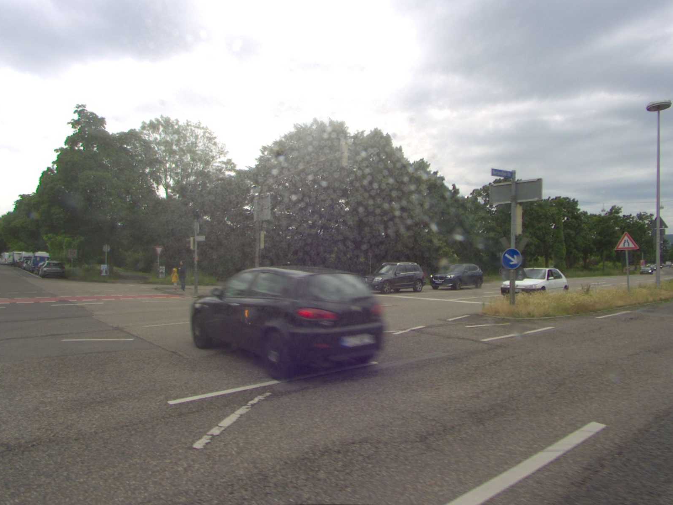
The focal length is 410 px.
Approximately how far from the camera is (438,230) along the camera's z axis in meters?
41.3

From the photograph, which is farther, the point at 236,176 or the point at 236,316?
the point at 236,176

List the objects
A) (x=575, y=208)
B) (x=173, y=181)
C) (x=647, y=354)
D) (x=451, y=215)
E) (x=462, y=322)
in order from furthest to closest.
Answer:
(x=575, y=208), (x=173, y=181), (x=451, y=215), (x=462, y=322), (x=647, y=354)

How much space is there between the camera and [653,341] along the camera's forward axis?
8477 millimetres

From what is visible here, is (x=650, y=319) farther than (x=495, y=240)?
No

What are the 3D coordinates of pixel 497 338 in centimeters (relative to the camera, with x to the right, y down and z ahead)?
(332, 171, 857)

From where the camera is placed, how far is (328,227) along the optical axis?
37227 millimetres

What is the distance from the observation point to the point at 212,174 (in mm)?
40006

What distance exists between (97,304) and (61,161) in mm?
27333

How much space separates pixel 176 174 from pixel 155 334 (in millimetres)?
36122

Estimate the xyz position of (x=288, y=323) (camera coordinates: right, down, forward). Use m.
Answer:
(-0.59, 0.85, 5.10)

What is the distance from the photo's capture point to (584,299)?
13194 mm

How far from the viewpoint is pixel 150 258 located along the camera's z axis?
54.2 m

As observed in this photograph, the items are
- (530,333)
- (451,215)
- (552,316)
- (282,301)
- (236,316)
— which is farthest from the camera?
(451,215)

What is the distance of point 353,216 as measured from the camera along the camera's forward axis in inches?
1389

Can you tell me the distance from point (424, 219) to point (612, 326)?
2994 centimetres

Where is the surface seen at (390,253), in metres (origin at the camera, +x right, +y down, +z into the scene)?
(5.46, 0.16, 42.09)

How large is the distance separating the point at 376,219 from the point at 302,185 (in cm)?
716

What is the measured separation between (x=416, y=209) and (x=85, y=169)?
29.6m

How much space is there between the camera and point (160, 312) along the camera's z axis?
41.4 ft

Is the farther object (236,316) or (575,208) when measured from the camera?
(575,208)

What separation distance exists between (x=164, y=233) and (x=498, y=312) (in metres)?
32.8

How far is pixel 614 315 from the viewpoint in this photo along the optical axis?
13003 mm
